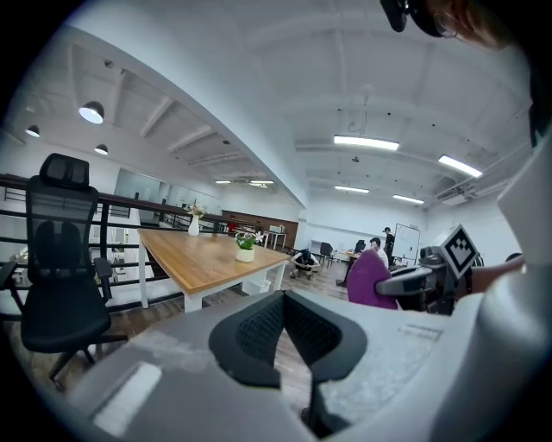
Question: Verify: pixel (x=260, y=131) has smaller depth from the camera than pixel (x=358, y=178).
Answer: yep

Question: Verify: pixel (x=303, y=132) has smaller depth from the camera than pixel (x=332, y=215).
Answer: yep

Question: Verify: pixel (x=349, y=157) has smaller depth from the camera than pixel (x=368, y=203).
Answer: yep

